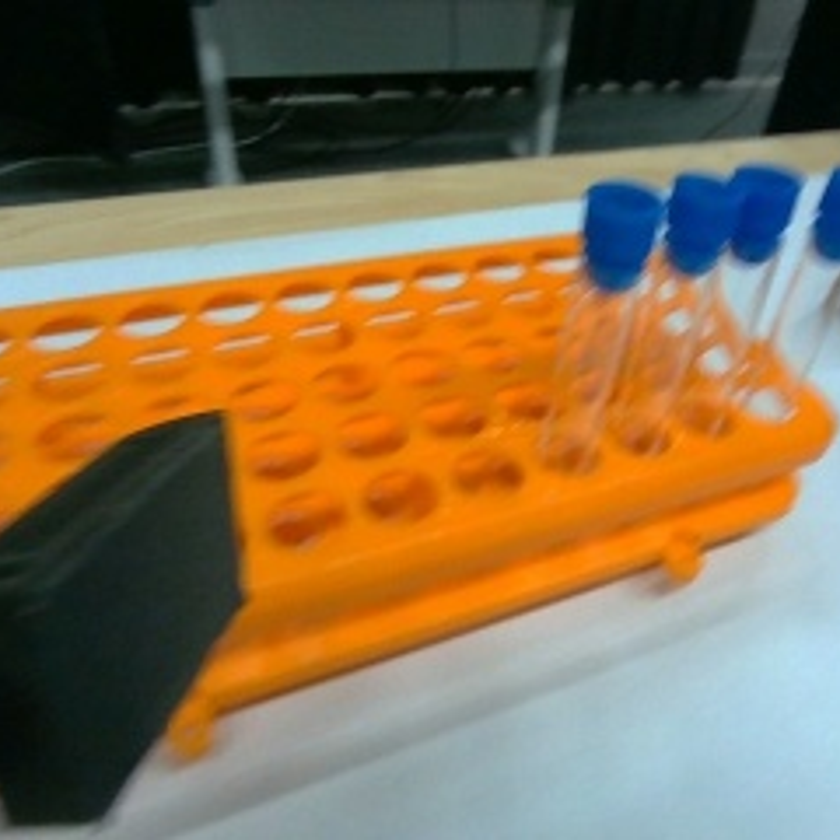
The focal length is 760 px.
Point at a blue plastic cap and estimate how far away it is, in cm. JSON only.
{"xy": [768, 183], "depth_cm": 17.3}
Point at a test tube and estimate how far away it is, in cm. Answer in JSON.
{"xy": [624, 204], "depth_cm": 15.3}
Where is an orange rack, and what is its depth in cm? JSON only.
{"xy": [369, 362], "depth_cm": 21.7}
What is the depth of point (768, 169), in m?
0.178
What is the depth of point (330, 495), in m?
0.179
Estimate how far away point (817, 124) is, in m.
1.435
